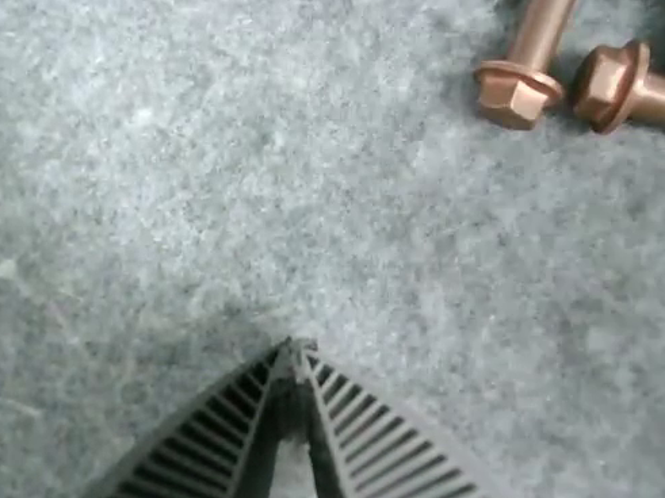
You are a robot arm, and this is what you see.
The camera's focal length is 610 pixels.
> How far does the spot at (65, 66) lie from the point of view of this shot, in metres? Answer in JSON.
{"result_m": 0.159}
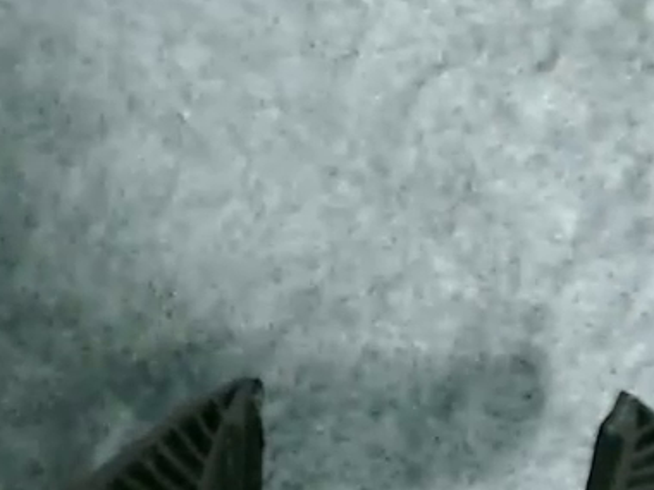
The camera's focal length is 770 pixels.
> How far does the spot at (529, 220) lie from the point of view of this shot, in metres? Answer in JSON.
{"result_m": 0.140}
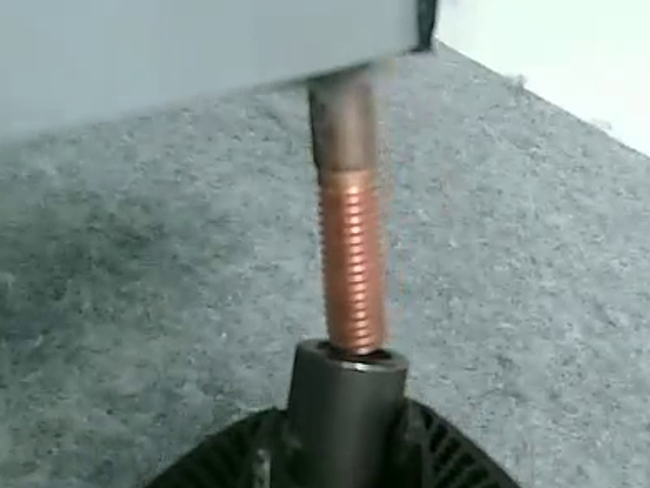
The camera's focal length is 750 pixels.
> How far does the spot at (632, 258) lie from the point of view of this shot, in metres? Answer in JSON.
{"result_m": 0.366}
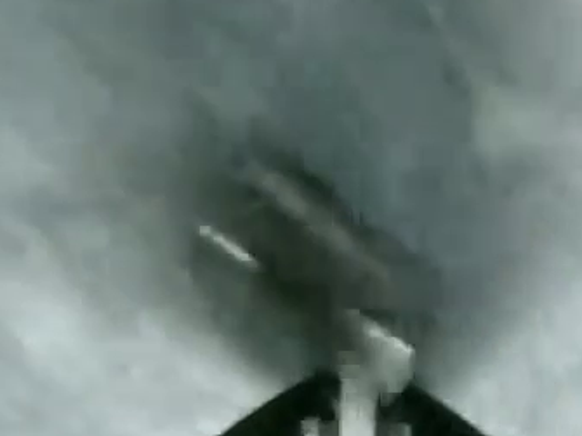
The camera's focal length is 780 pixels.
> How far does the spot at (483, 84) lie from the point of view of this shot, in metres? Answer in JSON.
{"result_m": 0.113}
